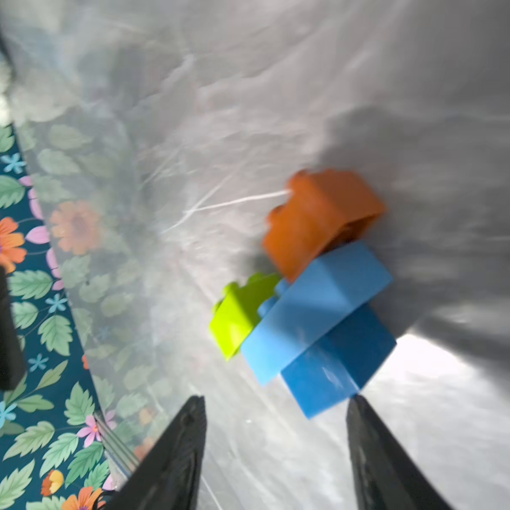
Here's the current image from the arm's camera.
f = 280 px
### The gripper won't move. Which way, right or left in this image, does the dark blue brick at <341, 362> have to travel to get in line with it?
Left

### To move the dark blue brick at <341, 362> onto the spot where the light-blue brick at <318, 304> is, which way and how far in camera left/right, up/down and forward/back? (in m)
0.007 m to the left, 0.018 m up, 0.001 m back

